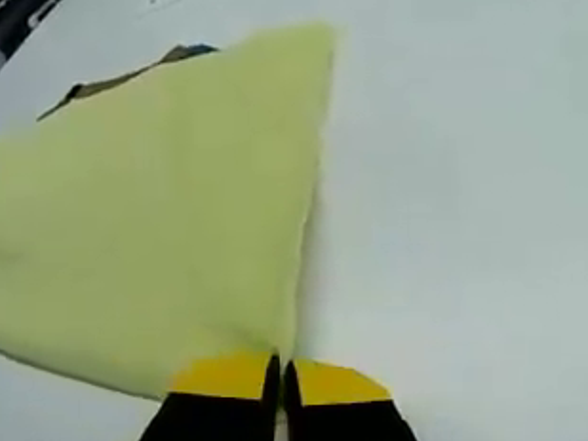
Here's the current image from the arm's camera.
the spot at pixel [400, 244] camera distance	138mm
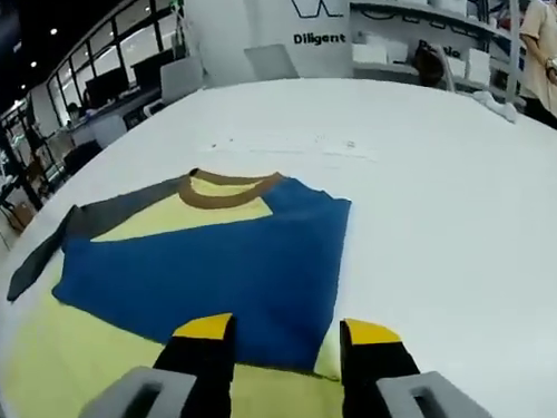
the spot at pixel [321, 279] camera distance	165mm
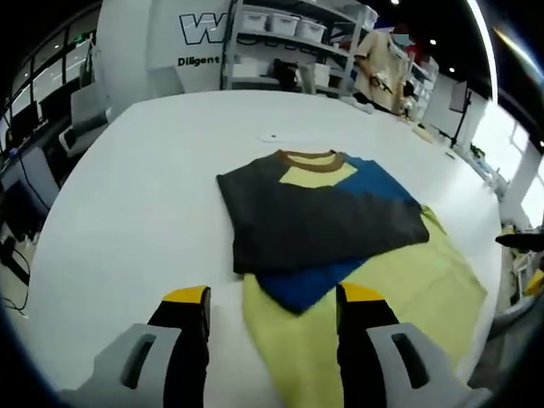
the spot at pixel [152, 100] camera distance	614mm
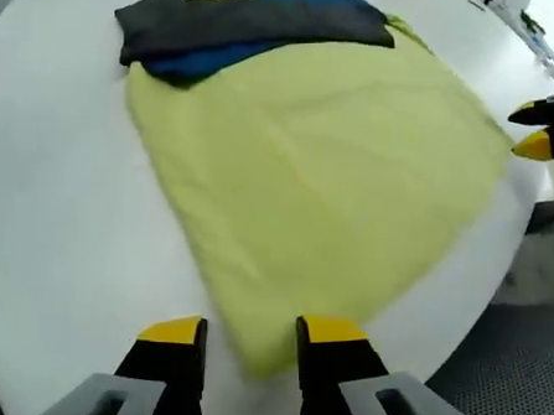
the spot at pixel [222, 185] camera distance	149mm
